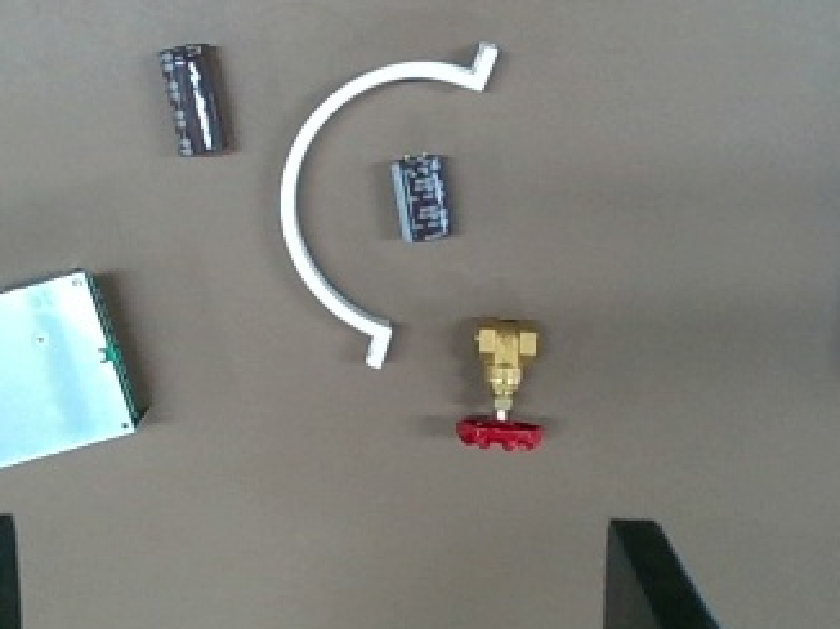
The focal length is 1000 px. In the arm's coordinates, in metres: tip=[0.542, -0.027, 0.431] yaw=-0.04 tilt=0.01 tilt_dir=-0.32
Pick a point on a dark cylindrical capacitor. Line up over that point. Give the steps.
Dark cylindrical capacitor: pixel (191, 63)
Where the gripper would land: (349, 234)
Gap right in the picture: about -0.087 m
Gap up in the picture: about 0.102 m
Picture right, in the arm's axes = (cos(yaw), sin(yaw)) = (cos(-0.04), sin(-0.04)) = (0.999, -0.040)
Picture up, in the arm's axes = (-sin(yaw), cos(yaw)) = (0.040, 0.999)
Move = gap right * picture right + gap up * picture up = -0.087 * (0.999, -0.040) + 0.102 * (0.040, 0.999) = (-0.083, 0.105) m
Target = tip + move = (0.542, -0.027) + (-0.083, 0.105) = (0.459, 0.078) m
Distance to move = sqrt((-0.083)^2 + 0.105^2) = 0.134 m
Lined up to begin with (within 0.02 m)? 0.134 >= 0.02, so no
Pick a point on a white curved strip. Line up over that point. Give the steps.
White curved strip: pixel (413, 70)
Where the gripper would land: (349, 234)
Gap right in the picture: about 0.038 m
Gap up in the picture: about 0.096 m
Picture right, in the arm's axes = (cos(yaw), sin(yaw)) = (cos(-0.04), sin(-0.04)) = (0.999, -0.040)
Picture up, in the arm's axes = (-sin(yaw), cos(yaw)) = (0.040, 0.999)
Move = gap right * picture right + gap up * picture up = 0.038 * (0.999, -0.040) + 0.096 * (0.040, 0.999) = (0.042, 0.094) m
Target = tip + move = (0.542, -0.027) + (0.042, 0.094) = (0.584, 0.067) m
Distance to move = sqrt(0.042^2 + 0.094^2) = 0.103 m
Lined up to begin with (within 0.02 m)? 0.103 >= 0.02, so no
